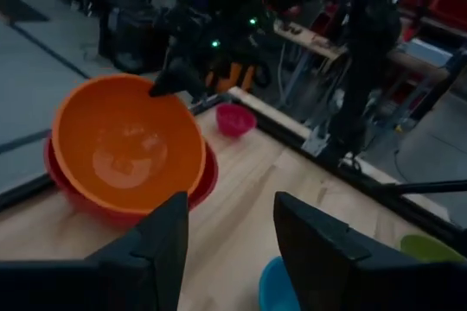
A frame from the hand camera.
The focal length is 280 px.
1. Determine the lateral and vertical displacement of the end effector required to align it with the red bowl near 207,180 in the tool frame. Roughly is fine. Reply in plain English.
To center the red bowl near 207,180 on the tool axis, the gripper moves 1 in left and 5 in down.
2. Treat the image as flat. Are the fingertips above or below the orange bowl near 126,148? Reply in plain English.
In the image, the fingertips are below the orange bowl near 126,148.
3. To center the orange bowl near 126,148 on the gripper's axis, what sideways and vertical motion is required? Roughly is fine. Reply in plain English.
It's 6 in left and 3 in down in the gripper's frame.
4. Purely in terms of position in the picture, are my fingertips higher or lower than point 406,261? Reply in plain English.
The fingertips are higher in the picture.
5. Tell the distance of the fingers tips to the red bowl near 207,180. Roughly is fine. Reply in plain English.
About 13 in.
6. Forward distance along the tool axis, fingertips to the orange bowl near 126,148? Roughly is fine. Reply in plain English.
Looks like 14 in.
